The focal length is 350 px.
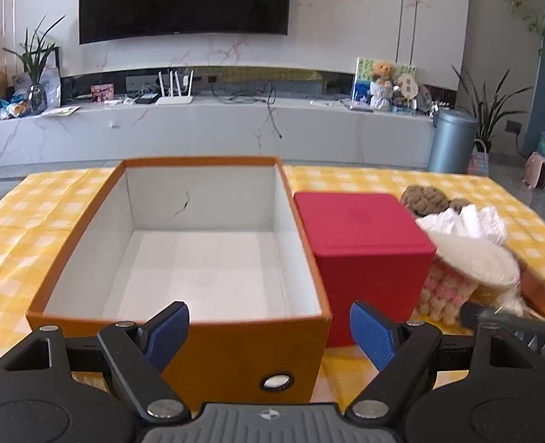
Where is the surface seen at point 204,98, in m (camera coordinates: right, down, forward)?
(-0.365, -0.664, 1.785)

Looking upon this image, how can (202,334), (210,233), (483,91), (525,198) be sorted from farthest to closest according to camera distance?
(483,91), (525,198), (210,233), (202,334)

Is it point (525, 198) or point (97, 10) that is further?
point (525, 198)

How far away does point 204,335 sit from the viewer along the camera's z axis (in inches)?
7.98

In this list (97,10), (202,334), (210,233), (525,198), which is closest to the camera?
(202,334)

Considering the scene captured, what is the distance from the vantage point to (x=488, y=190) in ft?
2.31

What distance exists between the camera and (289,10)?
5.479 feet

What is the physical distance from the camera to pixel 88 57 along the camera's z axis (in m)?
1.68

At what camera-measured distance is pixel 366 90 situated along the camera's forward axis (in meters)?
1.90

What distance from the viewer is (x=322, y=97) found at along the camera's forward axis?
6.382 ft

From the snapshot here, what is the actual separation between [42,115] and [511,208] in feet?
6.98

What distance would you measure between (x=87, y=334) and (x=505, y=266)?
1.256ft

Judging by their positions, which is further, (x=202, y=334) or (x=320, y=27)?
(x=320, y=27)

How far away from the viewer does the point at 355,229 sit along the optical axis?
0.30m

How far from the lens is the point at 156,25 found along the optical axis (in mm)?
1576

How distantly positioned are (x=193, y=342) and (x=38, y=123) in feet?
6.61

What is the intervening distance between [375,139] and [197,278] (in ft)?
5.47

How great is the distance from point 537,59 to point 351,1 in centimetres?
151.3

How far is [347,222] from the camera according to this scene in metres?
0.31

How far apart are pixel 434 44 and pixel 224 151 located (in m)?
1.45

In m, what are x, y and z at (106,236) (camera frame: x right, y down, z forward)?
(-0.186, 0.016, 0.361)

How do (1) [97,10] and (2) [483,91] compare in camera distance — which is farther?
(2) [483,91]

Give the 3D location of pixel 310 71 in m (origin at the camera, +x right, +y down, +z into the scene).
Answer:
(0.221, -0.854, 1.864)
